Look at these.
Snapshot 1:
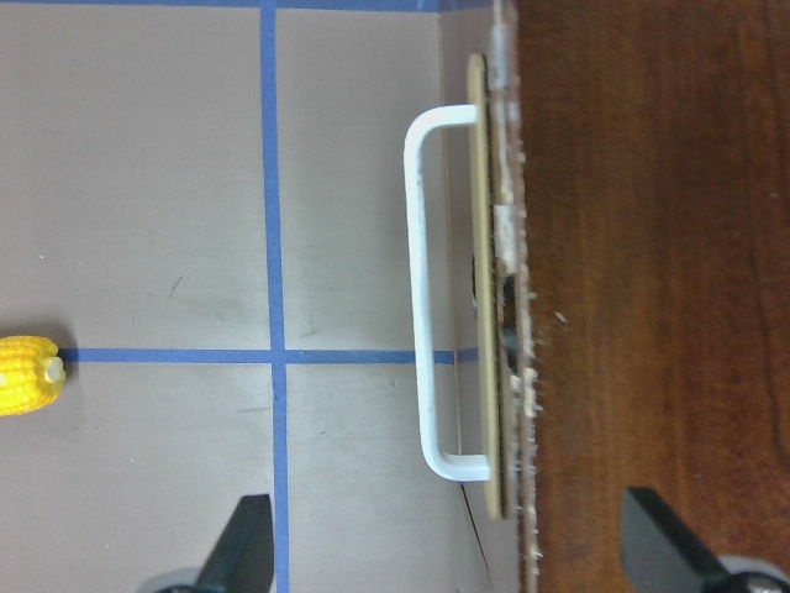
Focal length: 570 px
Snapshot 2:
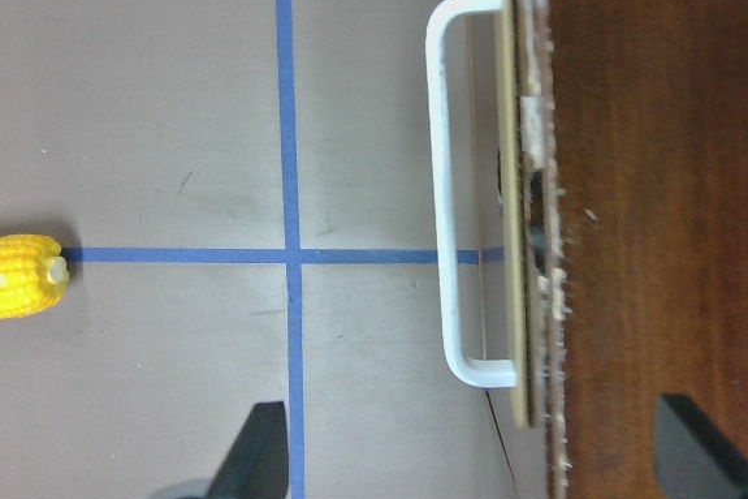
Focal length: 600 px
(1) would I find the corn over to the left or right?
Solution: Left
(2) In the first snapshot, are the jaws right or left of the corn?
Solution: Right
